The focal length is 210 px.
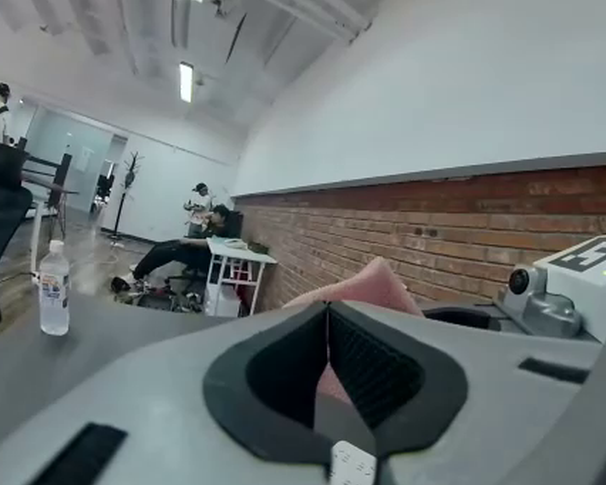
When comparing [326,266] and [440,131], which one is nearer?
[440,131]

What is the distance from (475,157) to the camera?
554mm

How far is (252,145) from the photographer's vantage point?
12.577 feet

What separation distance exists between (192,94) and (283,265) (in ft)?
11.98

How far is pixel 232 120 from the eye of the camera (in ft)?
14.64

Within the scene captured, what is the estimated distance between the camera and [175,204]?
14.202ft

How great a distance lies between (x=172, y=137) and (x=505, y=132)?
539.1 cm

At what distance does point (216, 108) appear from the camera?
163.17 inches

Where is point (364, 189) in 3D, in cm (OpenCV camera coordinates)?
(37.0, -30.8, 122.1)

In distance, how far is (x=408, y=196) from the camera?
37.35 inches

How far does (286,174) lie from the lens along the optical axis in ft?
6.59

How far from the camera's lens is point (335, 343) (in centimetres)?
10.7

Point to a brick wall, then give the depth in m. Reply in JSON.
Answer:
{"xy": [463, 226], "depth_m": 0.714}

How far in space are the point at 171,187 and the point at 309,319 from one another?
516.9 cm

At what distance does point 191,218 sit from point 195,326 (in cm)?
385.4

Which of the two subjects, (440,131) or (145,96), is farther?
(145,96)

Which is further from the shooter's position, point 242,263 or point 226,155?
point 226,155

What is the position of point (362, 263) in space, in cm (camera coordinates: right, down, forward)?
(32.4, 12.5, 118.1)
